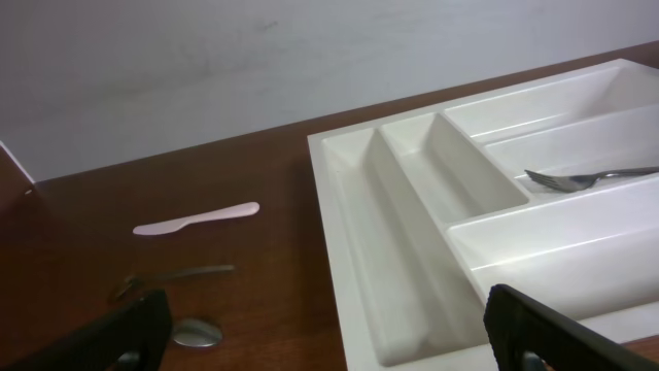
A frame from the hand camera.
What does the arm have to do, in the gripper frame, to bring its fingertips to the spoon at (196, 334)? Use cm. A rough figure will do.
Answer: left 11 cm, down 16 cm, forward 13 cm
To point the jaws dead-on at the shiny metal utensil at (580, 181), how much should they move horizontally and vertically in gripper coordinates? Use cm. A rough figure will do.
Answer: right 25 cm, down 7 cm
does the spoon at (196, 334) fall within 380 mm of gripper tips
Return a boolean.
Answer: true
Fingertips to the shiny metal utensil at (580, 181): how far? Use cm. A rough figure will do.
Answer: approximately 35 cm
